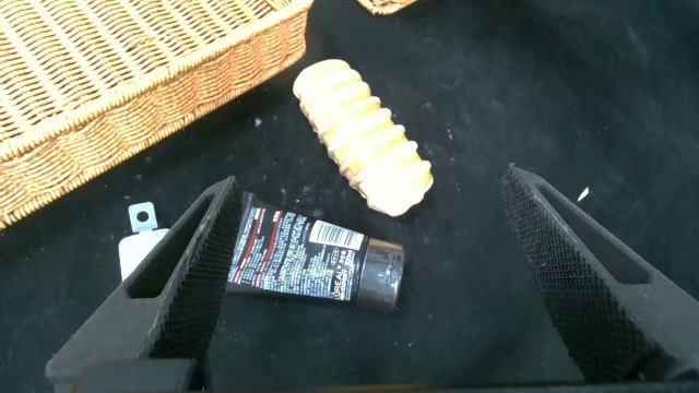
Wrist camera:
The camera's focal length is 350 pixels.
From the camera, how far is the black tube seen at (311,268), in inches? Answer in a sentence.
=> Seen from the camera, the black tube seen at (311,268) lies at a depth of 9.3 in.
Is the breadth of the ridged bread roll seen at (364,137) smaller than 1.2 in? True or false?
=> False.
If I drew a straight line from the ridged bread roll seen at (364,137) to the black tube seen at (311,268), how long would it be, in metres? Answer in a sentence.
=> The ridged bread roll seen at (364,137) and the black tube seen at (311,268) sit about 0.110 m from each other.
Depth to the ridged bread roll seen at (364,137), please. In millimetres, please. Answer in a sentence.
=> In camera coordinates, the ridged bread roll seen at (364,137) has a depth of 278 mm.
